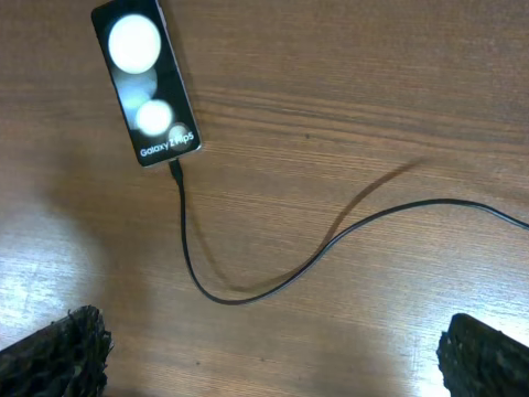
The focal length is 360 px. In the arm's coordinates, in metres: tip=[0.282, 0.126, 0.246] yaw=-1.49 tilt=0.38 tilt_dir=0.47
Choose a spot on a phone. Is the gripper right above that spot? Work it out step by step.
Phone: pixel (128, 20)
Going straight down, the gripper lands at: (318, 213)
Error right in the image: about -0.187 m
Error up in the image: about 0.188 m
Image right, in the arm's axes = (cos(yaw), sin(yaw)) = (cos(-1.49), sin(-1.49)) = (0.081, -0.997)
Image up, in the arm's axes = (-sin(yaw), cos(yaw)) = (0.997, 0.081)
Move = error right * image right + error up * image up = -0.187 * (0.081, -0.997) + 0.188 * (0.997, 0.081) = (0.172, 0.202) m
New position = tip + move = (0.282, 0.126) + (0.172, 0.202) = (0.454, 0.328) m
Length of the move = sqrt(0.172^2 + 0.202^2) = 0.265 m
Lined up (within 0.02 m)? 0.265 >= 0.02, so no
